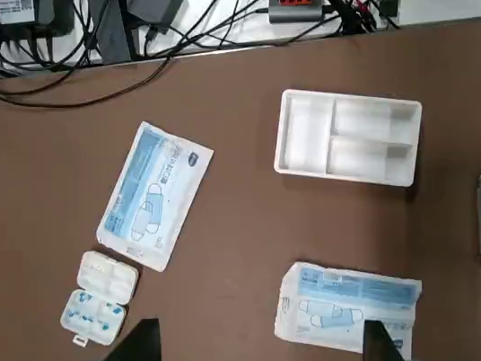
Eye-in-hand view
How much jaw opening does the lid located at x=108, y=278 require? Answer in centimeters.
I'd estimate 8 cm.

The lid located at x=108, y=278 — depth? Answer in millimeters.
648 mm.

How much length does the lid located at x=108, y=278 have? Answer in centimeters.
That's around 11 cm.

